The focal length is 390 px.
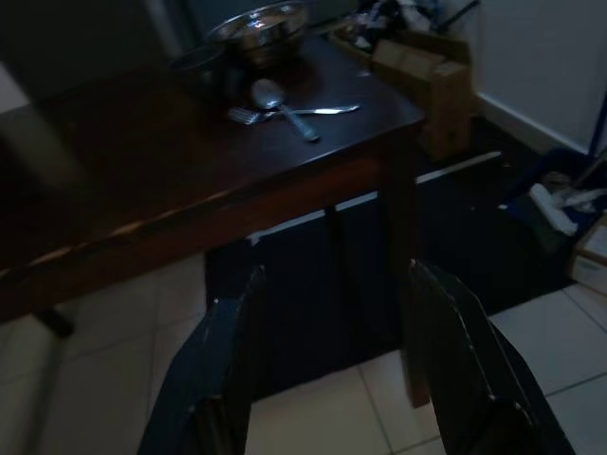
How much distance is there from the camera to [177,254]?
0.411 m

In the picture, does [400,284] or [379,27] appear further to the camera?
[379,27]

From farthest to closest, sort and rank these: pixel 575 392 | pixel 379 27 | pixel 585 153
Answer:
1. pixel 379 27
2. pixel 585 153
3. pixel 575 392

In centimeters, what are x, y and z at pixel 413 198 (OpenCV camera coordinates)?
(12.1, -3.3, 44.6)

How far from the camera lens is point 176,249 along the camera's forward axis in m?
0.405

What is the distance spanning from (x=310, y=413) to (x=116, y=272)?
0.628m

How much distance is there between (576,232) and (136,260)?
3.474 feet

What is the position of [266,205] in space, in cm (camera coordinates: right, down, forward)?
(-4.2, -2.2, 39.9)

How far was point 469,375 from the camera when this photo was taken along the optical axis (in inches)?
2.89

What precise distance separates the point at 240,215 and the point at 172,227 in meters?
0.068

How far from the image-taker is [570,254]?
0.988 m

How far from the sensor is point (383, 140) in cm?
38.7

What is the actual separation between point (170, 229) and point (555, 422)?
37.0 cm

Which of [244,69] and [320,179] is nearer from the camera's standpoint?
[320,179]

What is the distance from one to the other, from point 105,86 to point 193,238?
0.658 m

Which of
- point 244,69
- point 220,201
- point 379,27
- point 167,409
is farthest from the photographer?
point 379,27

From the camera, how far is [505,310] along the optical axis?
92.8 cm

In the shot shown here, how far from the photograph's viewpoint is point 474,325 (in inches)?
3.05

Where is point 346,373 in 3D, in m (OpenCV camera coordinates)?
(0.092, 0.348, 0.916)

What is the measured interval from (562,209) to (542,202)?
0.252ft

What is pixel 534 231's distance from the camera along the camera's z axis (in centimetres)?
106.7

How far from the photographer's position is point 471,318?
0.258 feet

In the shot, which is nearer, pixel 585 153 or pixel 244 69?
pixel 244 69
